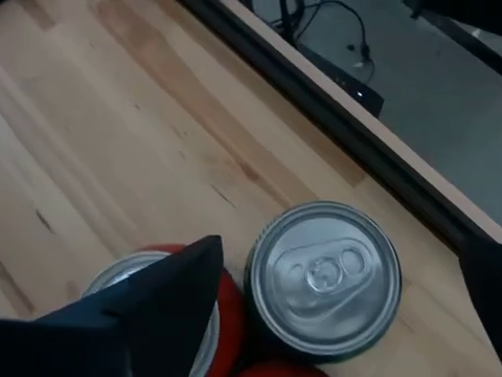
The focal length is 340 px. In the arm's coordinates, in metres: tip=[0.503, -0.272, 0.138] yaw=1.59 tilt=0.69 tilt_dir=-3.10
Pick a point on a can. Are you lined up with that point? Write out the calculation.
Can: pixel (323, 272)
Spot straight below the gripper: (330, 256)
Error right in the picture ≈ -0.002 m
Error up in the picture ≈ -0.006 m
Picture right, in the arm's axes = (cos(yaw), sin(yaw)) = (cos(1.59), sin(1.59)) = (-0.019, 1.000)
Picture up, in the arm's axes = (-sin(yaw), cos(yaw)) = (-1.000, -0.019)
Move = error right * picture right + error up * picture up = -0.002 * (-0.019, 1.000) + (-0.006) * (-1.000, -0.019) = (0.006, -0.002) m
New position = tip + move = (0.503, -0.272) + (0.006, -0.002) = (0.509, -0.274) m
Length of the move = sqrt(0.006^2 + (-0.002)^2) = 0.006 m
Lined up (within 0.02 m)? 0.006 < 0.02, so yes
